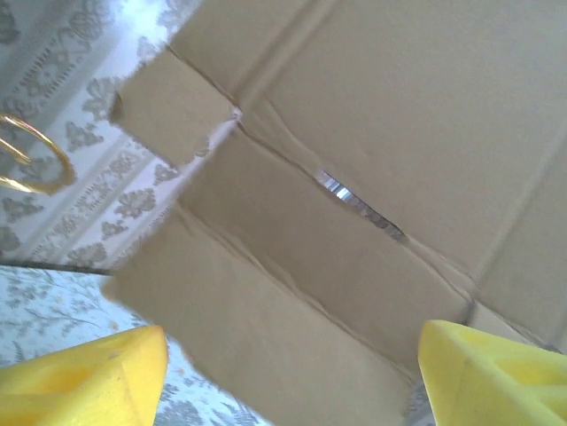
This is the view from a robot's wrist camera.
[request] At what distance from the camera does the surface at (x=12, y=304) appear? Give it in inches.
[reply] 18.0 inches
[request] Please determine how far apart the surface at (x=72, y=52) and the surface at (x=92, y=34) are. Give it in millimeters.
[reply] 29 millimeters
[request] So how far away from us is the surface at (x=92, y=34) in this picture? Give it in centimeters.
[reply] 35.6 centimeters
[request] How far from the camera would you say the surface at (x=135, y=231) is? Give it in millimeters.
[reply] 612 millimeters
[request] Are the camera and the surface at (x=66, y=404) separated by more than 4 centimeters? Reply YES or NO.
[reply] YES
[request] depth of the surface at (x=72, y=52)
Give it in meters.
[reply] 0.359 meters
